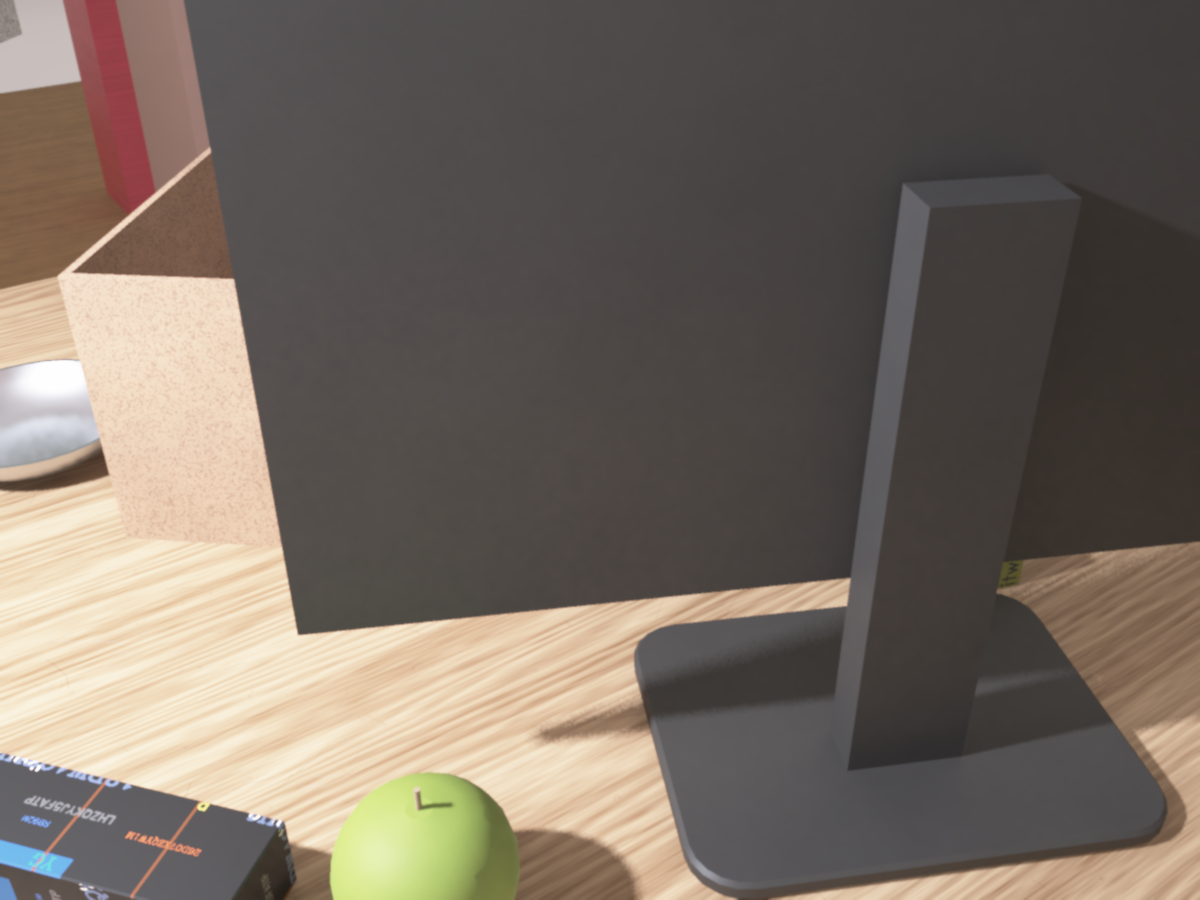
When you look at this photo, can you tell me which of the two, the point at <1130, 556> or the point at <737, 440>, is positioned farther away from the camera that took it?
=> The point at <1130, 556>
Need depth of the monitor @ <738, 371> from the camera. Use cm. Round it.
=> 46 cm
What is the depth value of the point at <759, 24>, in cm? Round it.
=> 39 cm
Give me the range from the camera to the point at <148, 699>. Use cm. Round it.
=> 61 cm
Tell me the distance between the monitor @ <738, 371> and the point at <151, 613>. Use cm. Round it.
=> 38 cm
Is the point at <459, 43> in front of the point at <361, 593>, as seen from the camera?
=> Yes
